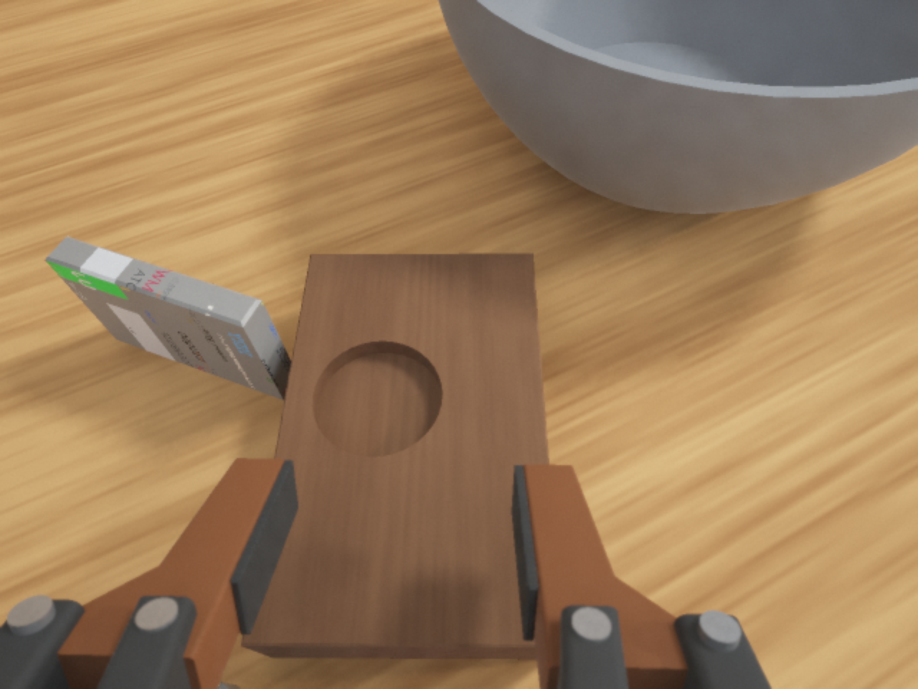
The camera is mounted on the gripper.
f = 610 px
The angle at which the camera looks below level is 58°.
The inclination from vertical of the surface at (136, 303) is 0°.
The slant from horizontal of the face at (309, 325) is 0°.
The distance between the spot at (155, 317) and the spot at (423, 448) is 0.08 meters.
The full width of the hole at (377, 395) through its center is 0.03 meters.
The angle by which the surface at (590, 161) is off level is 64°.
